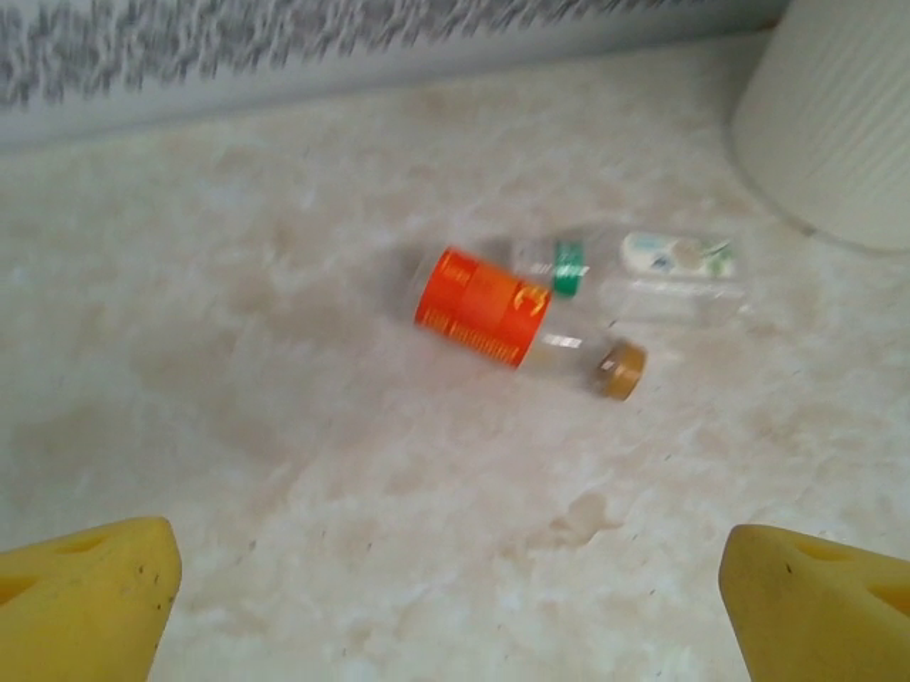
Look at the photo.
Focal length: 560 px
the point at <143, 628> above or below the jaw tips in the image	Below.
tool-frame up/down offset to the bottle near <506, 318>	Down 7 centimetres.
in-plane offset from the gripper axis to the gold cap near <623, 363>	Right 11 centimetres and down 10 centimetres.
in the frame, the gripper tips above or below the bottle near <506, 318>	Below.
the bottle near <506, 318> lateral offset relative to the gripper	Right 4 centimetres.
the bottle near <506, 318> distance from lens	35 centimetres.
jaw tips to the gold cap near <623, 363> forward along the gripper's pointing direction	25 centimetres.
